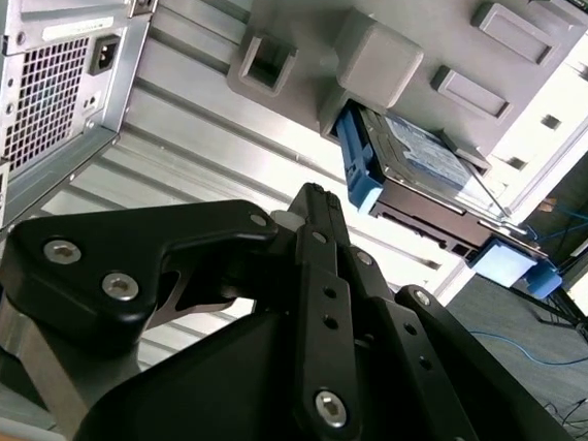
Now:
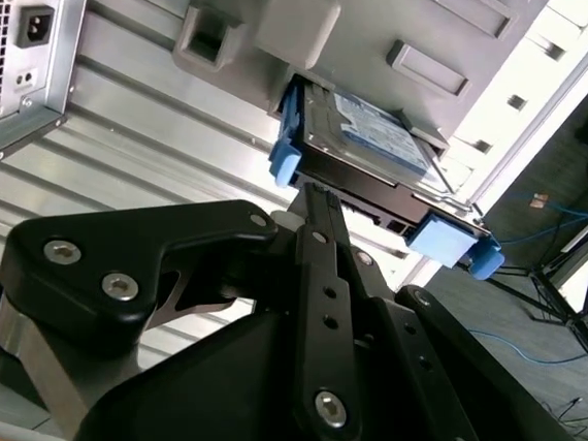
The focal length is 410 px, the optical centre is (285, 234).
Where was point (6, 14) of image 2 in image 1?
[85, 47]
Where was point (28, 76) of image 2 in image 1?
[92, 100]
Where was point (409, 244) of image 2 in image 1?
[471, 265]
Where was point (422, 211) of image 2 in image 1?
[485, 236]
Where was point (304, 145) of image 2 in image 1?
[384, 177]
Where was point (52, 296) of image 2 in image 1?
on the gripper
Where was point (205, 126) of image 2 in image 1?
[253, 144]
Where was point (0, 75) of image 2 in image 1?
[73, 102]
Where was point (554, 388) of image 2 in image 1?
[560, 389]
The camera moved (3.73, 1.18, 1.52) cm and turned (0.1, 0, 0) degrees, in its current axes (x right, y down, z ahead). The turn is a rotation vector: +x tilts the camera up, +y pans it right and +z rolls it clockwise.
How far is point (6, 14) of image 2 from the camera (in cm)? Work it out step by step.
Match in image 1: (85, 47)
Lens distortion: small
With the camera's turn undone = (85, 47) rotated by (-0.1, 0, 0) degrees = (85, 48)
Disparity in x = 85 - 6 = 79 px
Pixels from centre = 85 - 285 = -200 px
Depth = (focal length * move right - pixels from centre * move ahead) / disparity = (410 * 3.73 - (-200) * 1.52) / 79 = (1529.3 - (-304)) / 79 = 1833.3 / 79 = 23.2 cm
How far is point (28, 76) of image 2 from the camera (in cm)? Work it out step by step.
Match in image 1: (92, 100)
Lens distortion: small
With the camera's turn undone = (92, 100) rotated by (-0.1, 0, 0) degrees = (92, 101)
Disparity in x = 92 - 28 = 64 px
Pixels from centre = 92 - 285 = -193 px
Depth = (focal length * move right - pixels from centre * move ahead) / disparity = (410 * 3.73 - (-193) * 1.52) / 64 = (1529.3 - (-293.36)) / 64 = 1822.66 / 64 = 28.5 cm
